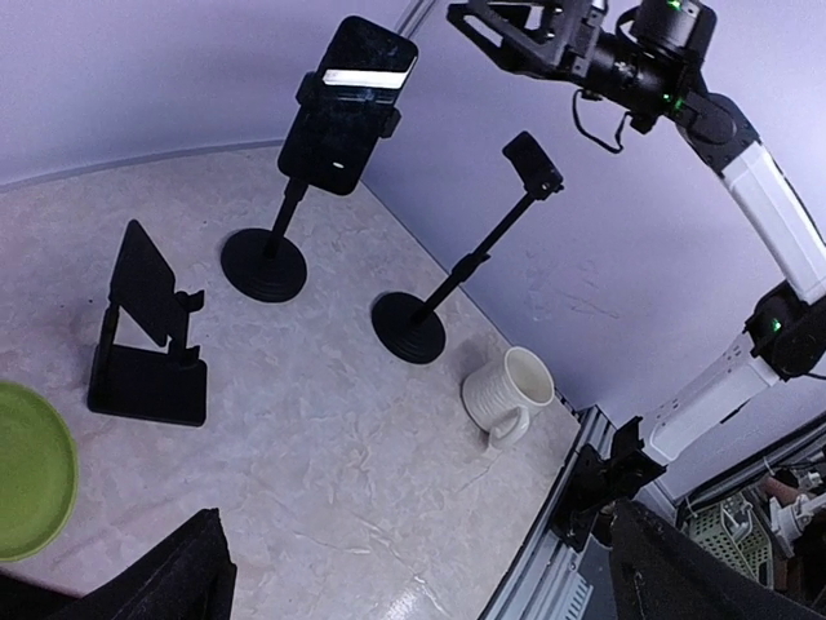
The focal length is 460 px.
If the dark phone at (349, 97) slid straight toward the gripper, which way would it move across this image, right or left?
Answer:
right
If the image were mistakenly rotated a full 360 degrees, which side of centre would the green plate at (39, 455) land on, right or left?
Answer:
left
